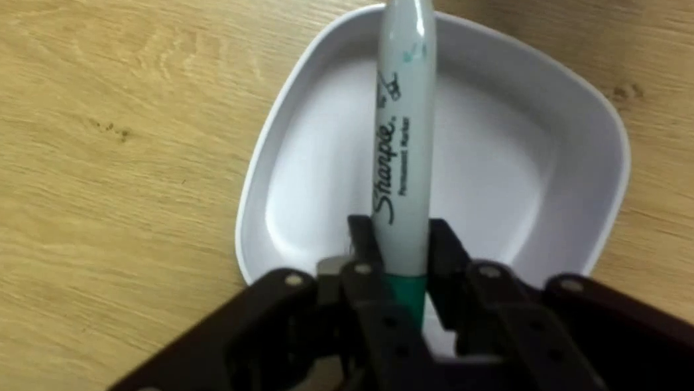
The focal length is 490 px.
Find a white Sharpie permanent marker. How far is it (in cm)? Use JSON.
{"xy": [407, 131], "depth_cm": 14.7}
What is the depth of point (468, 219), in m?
0.31
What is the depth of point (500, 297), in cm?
11.5
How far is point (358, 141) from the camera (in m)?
0.30
